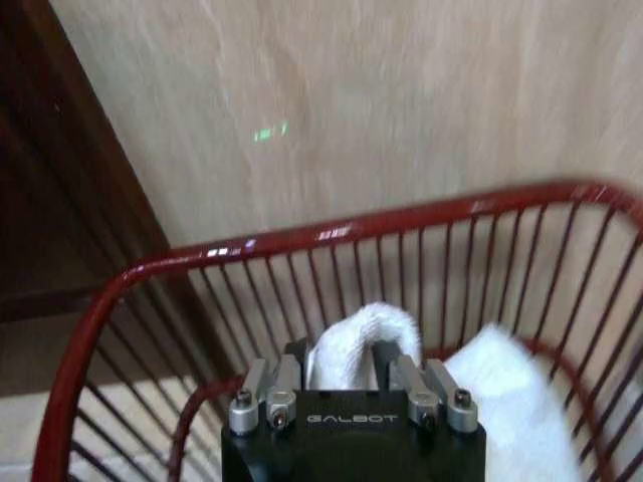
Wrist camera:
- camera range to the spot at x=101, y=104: 0.259 meters
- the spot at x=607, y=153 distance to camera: 0.259 meters
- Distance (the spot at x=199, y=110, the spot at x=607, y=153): 0.328 meters
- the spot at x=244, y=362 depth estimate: 0.388 meters
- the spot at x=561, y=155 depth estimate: 0.262 meters
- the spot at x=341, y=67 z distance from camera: 0.238 meters
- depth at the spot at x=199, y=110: 0.260 meters
